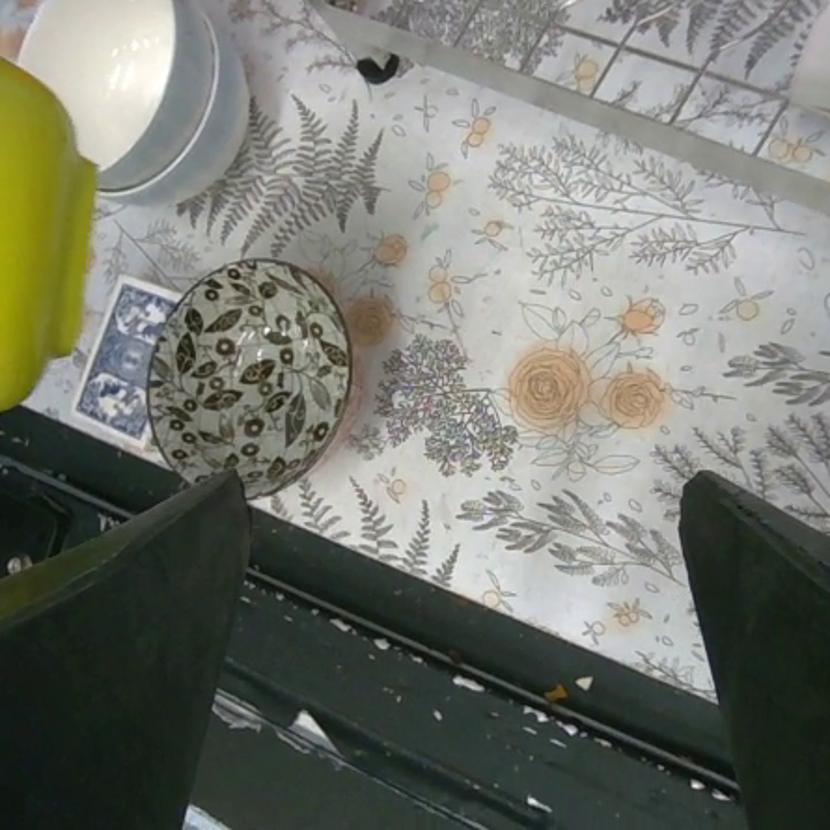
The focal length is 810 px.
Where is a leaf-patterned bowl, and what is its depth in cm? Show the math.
Position in the image: (247, 387)
Edges: (153, 351), (345, 399)
Apparent size = √((345 − 153)² + (399 − 351)²) = 198 px
True size ≈ 9.9 cm
Depth = focal length × true size / apparent size = 810 × 9.9 / 198 = 40.5 cm
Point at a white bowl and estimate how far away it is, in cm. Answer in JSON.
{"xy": [114, 51], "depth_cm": 42.1}
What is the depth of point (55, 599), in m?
0.087
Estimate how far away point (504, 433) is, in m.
0.393
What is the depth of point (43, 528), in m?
0.481
